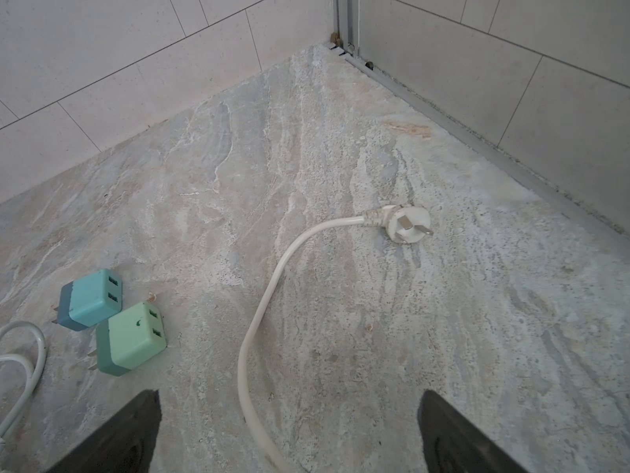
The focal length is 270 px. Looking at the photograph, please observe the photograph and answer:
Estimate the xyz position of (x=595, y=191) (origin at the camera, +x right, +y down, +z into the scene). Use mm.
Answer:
(249, -37, 278)

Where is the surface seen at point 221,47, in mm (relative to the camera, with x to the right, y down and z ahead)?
(-154, -282, 427)

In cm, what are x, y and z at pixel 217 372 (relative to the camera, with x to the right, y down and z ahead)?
(-7.6, 9.9, 19.3)

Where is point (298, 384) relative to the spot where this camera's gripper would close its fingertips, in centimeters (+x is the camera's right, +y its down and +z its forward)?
(0.1, 4.3, 9.4)

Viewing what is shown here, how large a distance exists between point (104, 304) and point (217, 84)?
387mm

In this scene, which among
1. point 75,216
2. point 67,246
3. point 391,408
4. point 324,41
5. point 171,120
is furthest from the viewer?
point 324,41

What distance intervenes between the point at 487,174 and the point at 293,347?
22.5cm

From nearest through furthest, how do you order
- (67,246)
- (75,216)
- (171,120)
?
(67,246) → (75,216) → (171,120)

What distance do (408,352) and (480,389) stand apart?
0.141 feet

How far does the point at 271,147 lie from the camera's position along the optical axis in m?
0.335

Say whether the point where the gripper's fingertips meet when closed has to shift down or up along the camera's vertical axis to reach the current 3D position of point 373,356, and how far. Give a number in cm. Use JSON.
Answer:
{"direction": "down", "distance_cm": 2.3}

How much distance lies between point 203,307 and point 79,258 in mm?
188

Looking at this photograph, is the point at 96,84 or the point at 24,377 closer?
the point at 24,377

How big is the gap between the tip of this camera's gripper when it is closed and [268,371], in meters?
0.110

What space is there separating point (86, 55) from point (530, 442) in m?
0.593

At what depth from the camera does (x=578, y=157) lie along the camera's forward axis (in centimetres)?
28.0

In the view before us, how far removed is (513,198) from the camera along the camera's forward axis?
0.812ft

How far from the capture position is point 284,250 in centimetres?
24.8

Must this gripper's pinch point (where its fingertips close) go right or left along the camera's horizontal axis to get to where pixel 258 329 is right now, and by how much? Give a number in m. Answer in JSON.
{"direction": "left", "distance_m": 0.034}

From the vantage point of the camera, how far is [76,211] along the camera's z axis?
32.6cm

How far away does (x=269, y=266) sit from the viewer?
0.788 feet

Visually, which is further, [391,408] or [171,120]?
[171,120]

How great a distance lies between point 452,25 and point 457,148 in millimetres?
153

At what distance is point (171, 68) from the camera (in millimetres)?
410

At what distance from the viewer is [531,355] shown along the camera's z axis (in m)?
0.181

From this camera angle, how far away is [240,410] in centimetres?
17.8

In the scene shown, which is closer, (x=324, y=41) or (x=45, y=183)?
(x=45, y=183)
